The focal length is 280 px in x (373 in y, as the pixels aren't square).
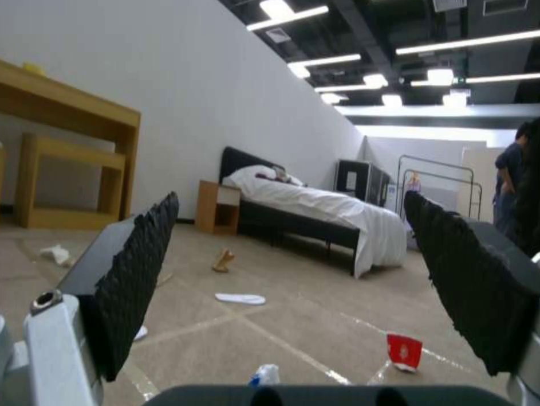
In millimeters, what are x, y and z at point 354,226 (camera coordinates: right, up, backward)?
(776, -159, -2565)

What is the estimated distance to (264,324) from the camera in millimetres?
1249

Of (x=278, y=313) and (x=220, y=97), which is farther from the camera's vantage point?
(x=220, y=97)

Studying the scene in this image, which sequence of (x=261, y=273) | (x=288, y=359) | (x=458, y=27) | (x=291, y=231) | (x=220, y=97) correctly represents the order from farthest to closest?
(x=458, y=27) > (x=220, y=97) > (x=291, y=231) > (x=261, y=273) > (x=288, y=359)

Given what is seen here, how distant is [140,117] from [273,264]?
1468 millimetres

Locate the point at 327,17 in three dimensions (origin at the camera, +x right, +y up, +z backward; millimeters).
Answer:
(1304, 3127, -6261)

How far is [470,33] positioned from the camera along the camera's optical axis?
560.2 centimetres

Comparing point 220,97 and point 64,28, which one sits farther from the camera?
point 220,97

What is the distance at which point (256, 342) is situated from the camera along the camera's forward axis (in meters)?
1.08

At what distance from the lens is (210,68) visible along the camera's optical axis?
3.48m

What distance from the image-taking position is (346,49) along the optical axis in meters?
7.17

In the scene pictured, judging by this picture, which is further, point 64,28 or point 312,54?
point 312,54

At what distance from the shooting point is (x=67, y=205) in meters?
2.40

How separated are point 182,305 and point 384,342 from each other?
954mm

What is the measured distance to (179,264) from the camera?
1.82 meters

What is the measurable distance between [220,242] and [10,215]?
1620 mm

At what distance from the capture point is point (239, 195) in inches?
131.84

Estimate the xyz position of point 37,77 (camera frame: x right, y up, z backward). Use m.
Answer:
(-1.556, 0.631, -1.868)

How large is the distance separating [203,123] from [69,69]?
1415 mm

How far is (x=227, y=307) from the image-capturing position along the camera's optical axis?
4.351 ft

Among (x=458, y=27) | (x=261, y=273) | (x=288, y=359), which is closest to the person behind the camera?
(x=288, y=359)

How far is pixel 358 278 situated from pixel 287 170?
8.784 feet

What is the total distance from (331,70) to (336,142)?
96.83 inches
